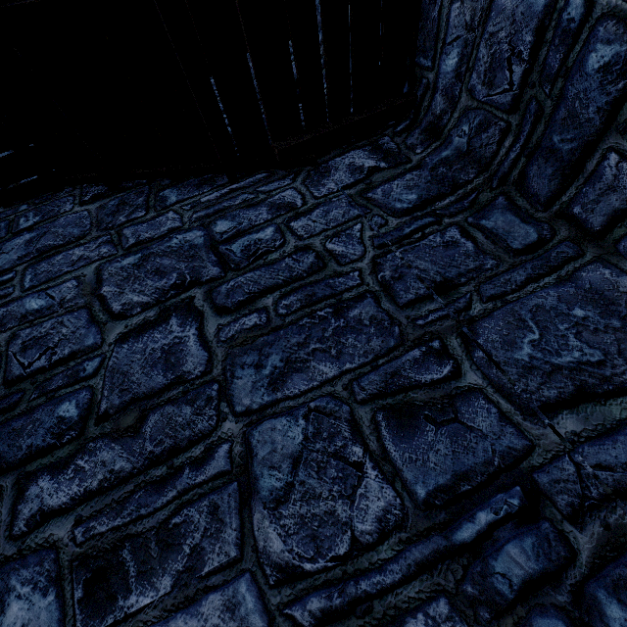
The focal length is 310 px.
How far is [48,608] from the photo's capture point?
158cm

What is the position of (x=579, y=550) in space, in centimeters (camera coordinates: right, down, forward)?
(120, 107, 141)

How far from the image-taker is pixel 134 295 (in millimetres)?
2691

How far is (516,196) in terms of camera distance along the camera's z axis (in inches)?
100.0

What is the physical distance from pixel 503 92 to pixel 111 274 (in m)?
3.63

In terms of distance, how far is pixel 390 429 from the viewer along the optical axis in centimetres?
181

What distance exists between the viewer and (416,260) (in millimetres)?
2459

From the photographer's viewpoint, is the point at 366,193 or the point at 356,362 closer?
the point at 356,362

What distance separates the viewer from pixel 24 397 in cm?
229

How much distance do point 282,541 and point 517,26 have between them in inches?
139

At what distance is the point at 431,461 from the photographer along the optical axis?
5.54ft

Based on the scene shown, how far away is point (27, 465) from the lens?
200 cm

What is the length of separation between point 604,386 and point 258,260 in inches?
97.7

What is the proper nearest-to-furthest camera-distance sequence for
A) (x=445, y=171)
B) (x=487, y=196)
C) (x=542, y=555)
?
(x=542, y=555) < (x=487, y=196) < (x=445, y=171)

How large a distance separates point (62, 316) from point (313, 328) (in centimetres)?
218

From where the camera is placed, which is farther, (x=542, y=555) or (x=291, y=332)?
(x=291, y=332)

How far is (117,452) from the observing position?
1966mm

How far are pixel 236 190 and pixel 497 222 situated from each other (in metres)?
2.50

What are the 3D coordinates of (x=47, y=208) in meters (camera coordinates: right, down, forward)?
(-3.12, -1.24, 3.68)

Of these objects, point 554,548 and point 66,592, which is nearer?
point 554,548

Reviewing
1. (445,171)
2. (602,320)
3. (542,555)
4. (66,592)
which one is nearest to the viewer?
(542,555)

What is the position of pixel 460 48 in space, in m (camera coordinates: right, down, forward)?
(1.23, -2.21, 2.62)

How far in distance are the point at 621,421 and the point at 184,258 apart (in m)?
3.24
